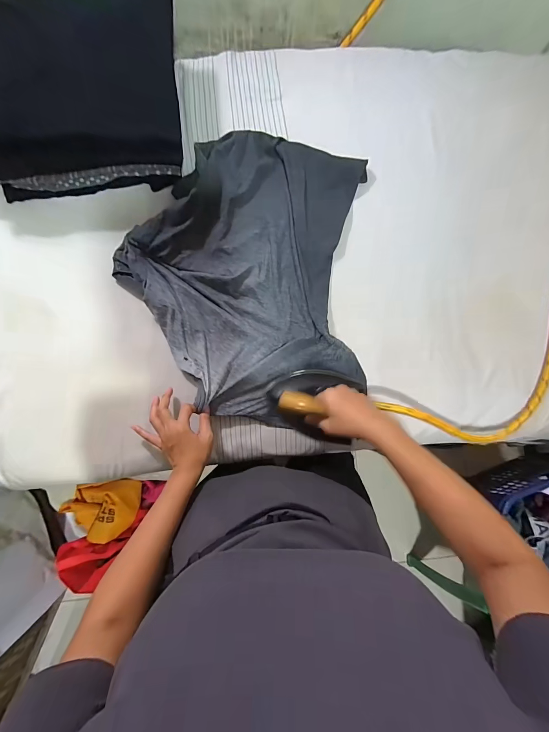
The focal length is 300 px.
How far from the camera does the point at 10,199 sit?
21.84 inches

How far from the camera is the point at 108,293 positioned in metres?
0.591

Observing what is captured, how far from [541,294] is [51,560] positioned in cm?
154.5

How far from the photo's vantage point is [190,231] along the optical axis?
0.556 m

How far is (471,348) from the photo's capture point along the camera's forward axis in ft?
2.111

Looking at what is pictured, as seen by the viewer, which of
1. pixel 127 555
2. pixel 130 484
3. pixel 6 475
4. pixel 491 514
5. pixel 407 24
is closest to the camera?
pixel 491 514

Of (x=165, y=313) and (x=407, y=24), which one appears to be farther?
(x=407, y=24)

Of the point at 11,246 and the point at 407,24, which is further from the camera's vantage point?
the point at 407,24

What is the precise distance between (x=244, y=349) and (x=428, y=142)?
1.833 ft

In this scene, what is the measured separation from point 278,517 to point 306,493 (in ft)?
0.291

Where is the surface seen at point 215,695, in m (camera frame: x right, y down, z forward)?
(-0.038, 0.214, 0.191)

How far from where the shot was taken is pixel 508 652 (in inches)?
10.16

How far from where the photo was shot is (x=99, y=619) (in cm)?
32.3

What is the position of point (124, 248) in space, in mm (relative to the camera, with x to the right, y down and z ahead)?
(-280, -217, 566)

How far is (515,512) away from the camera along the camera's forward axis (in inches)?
25.93

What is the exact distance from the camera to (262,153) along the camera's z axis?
0.569m

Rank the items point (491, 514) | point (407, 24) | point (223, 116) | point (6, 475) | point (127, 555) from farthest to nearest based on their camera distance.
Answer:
point (407, 24) > point (223, 116) > point (6, 475) > point (127, 555) > point (491, 514)

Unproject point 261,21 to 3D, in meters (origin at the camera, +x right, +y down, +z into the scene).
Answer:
(-0.028, -0.723, 0.653)

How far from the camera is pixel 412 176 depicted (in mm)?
656

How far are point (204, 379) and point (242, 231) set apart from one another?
0.295 m

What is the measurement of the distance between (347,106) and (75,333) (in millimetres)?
696

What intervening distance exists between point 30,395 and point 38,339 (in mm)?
99

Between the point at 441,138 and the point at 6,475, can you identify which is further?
the point at 441,138
